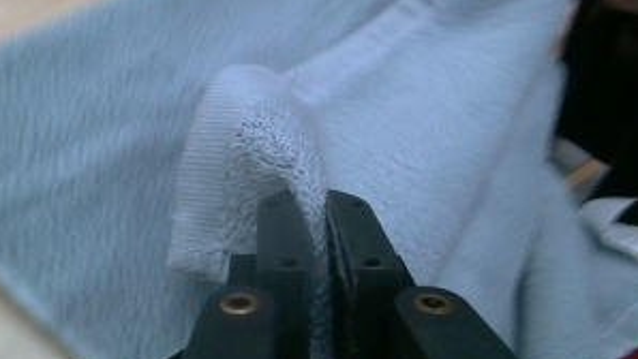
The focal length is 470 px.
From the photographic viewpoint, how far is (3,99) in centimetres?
16.4

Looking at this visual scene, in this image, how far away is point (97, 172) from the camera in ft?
0.551

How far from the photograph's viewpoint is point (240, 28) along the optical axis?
24.6cm

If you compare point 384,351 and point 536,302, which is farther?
point 536,302

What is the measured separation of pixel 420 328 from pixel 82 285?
0.117m

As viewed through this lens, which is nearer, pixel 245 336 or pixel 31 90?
pixel 245 336

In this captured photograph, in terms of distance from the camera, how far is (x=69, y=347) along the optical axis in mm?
119

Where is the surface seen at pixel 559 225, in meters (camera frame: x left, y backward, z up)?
(-0.130, -0.268, -0.026)

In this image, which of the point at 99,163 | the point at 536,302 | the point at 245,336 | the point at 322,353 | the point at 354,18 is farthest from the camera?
the point at 354,18

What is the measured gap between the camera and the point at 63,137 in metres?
0.168

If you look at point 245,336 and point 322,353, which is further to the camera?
point 322,353

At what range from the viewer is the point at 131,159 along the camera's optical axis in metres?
0.178

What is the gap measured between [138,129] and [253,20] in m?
0.102

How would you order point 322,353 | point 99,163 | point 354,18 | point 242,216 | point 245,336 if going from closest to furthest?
point 245,336 → point 322,353 → point 242,216 → point 99,163 → point 354,18

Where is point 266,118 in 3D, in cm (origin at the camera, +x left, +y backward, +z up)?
(1.4, -12.0, 1.6)

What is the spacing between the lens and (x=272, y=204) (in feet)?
0.346

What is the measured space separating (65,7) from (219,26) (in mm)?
75

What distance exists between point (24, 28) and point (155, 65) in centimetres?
6.0

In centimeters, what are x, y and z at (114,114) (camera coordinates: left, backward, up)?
(8.4, -18.4, 2.7)

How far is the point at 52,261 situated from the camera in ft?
0.462

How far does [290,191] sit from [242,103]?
2.9cm

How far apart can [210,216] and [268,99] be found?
36mm

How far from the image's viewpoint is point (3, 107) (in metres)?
0.162
